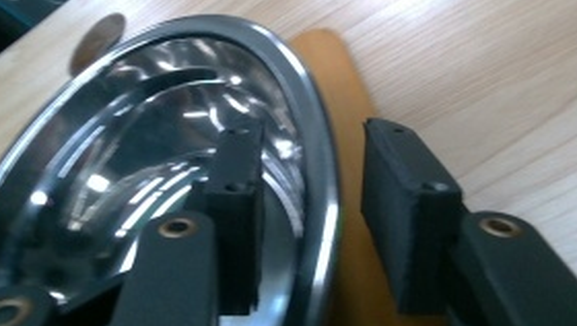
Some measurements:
1. the camera and point column 182, row 139 more than 0.07m apart?
A) No B) Yes
B) Yes
2. what's the real distance point column 182, row 139 to point column 532, row 149
A) 0.112m B) 0.215m
A) 0.112m
3. Please tell me whether point column 522, row 27 or point column 25, row 298 is farther from the camera.
A) point column 522, row 27 B) point column 25, row 298
A) point column 522, row 27
4. Depth of point column 532, row 149 from the viewer?
A) 0.194m B) 0.116m
B) 0.116m
5. 0.3m: is point column 9, row 194 farther than that from the camera?
A) No B) Yes
A) No
6. Which has more distance from the camera: point column 9, row 236 or point column 567, row 209?
A) point column 9, row 236 B) point column 567, row 209
A) point column 9, row 236
